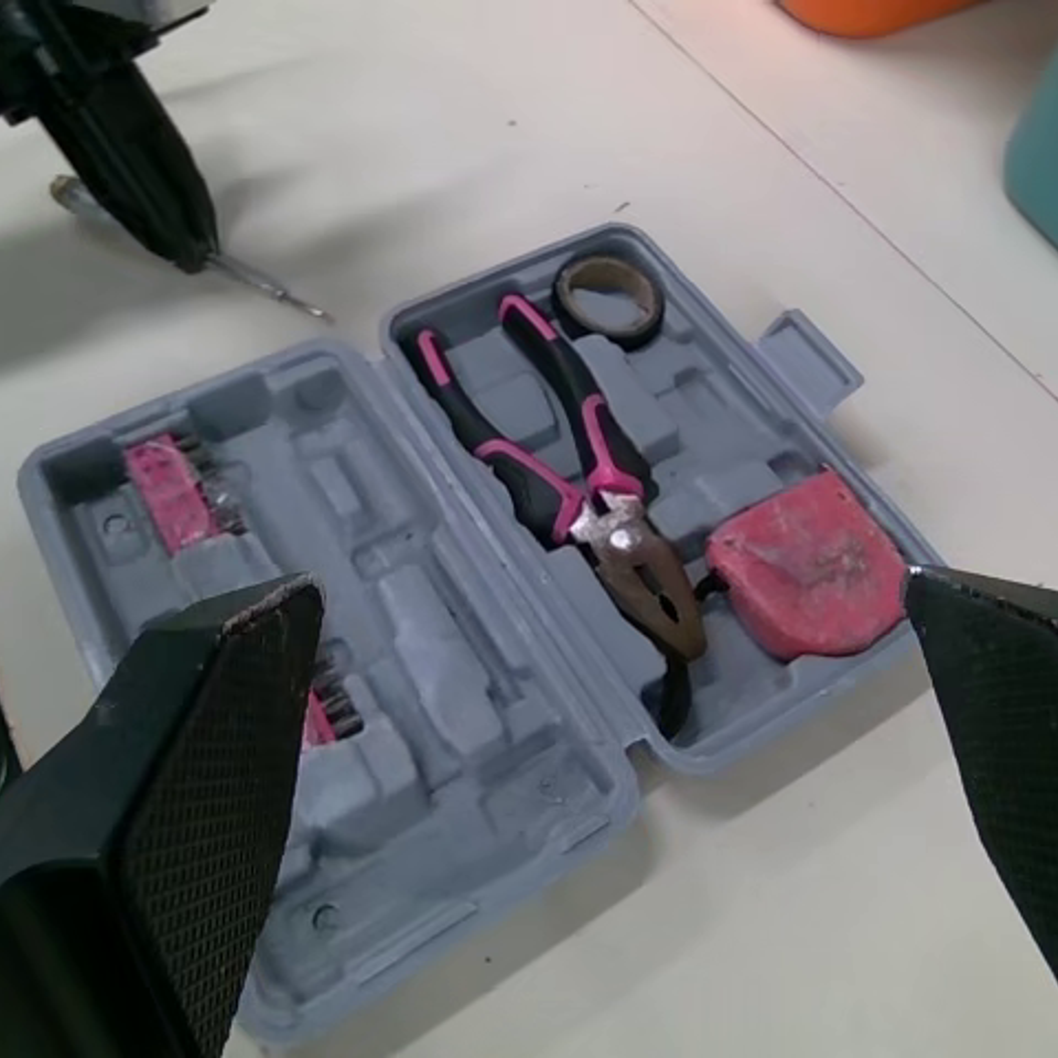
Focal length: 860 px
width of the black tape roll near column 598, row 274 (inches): 1.7
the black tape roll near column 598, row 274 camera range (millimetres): 346
